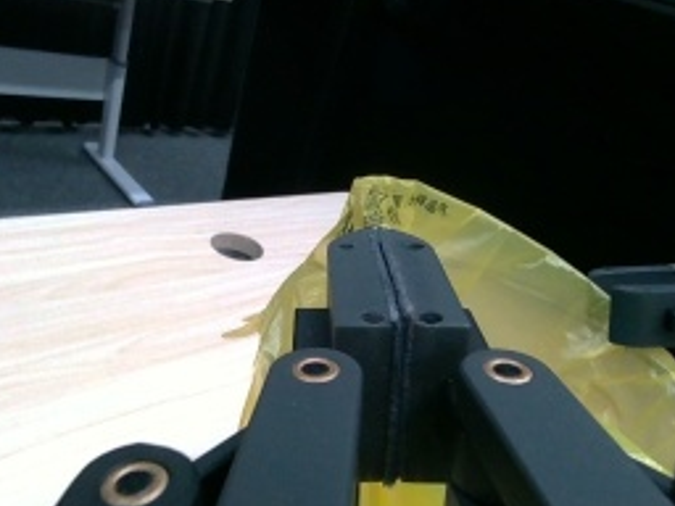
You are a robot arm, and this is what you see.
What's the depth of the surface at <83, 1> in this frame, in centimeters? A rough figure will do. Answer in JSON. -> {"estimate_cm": 192}
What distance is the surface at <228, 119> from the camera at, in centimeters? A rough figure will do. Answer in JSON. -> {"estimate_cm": 277}
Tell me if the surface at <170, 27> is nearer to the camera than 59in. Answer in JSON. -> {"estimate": false}
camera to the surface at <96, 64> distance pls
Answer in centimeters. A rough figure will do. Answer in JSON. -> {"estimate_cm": 200}
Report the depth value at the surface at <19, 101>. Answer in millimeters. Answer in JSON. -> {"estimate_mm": 2196}
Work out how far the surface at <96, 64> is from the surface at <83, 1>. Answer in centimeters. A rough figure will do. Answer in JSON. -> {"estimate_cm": 21}
